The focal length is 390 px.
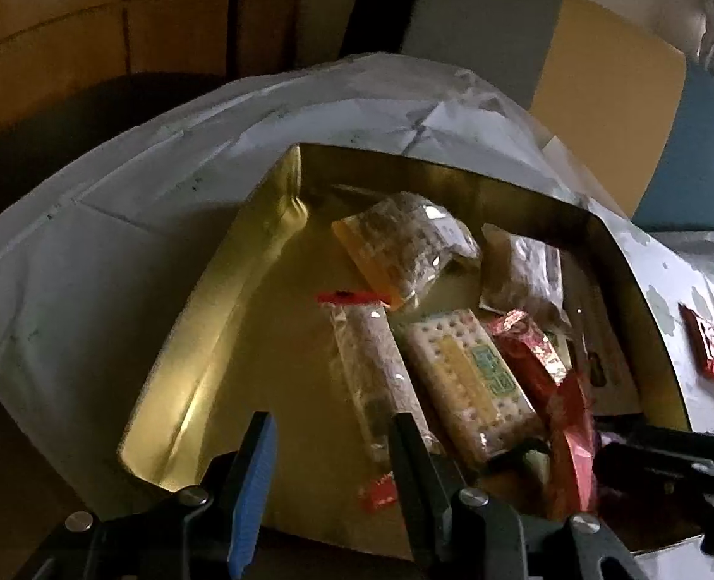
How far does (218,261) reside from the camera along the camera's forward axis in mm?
195

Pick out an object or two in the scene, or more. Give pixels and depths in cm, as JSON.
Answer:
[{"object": "gold box", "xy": [189, 377], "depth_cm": 17.4}]

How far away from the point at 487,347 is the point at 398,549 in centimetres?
11.8

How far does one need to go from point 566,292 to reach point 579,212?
0.280 feet

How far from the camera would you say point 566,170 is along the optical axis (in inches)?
32.40

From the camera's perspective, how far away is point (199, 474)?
15.5 cm

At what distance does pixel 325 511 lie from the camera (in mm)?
155

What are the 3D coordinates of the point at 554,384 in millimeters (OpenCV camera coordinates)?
(114, 52, 198)

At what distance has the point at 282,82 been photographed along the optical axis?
0.57m

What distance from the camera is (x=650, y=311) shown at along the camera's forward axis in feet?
0.69

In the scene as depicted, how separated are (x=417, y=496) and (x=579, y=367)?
0.669ft

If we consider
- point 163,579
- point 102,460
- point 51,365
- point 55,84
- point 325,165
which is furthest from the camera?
point 55,84

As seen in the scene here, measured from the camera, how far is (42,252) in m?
0.24

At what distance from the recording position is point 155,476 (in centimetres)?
14.1

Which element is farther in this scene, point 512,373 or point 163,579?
point 512,373

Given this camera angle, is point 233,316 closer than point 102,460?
No

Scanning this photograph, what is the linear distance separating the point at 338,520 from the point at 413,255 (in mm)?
162

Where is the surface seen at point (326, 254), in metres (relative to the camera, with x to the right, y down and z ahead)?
(-0.021, -0.025, 0.277)
